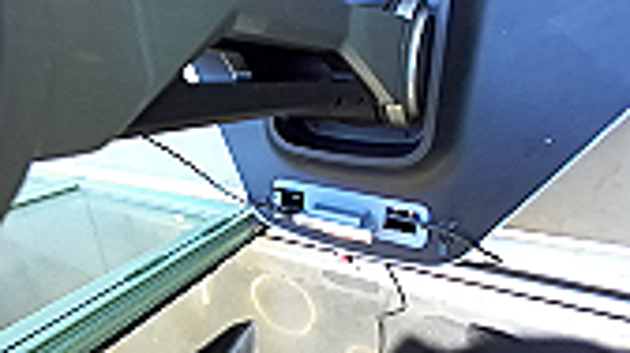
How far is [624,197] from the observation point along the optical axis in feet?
1.81

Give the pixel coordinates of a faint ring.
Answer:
(283, 302)

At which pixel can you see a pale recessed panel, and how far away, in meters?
[328, 223], 0.463 meters

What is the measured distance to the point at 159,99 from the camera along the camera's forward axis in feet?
0.50

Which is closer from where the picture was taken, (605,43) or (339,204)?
(605,43)

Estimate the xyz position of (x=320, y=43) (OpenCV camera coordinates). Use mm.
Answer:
(5, -92, 233)

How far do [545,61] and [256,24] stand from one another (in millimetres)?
292

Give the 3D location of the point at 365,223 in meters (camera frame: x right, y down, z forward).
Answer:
(0.069, 0.062, 0.450)

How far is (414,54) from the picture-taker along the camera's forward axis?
12.89 inches

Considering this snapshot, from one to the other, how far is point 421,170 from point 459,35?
5.75 inches

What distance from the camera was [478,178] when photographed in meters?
0.36

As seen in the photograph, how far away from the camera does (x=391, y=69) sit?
31.7 cm

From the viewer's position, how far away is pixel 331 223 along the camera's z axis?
1.507ft

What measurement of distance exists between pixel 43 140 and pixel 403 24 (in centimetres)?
29.8

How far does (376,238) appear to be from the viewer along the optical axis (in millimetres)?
444

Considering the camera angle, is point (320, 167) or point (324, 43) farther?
point (320, 167)

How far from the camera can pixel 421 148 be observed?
0.37 m

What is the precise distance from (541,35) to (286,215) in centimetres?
37.5

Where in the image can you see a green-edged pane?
[84, 234]

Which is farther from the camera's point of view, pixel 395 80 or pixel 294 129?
pixel 294 129
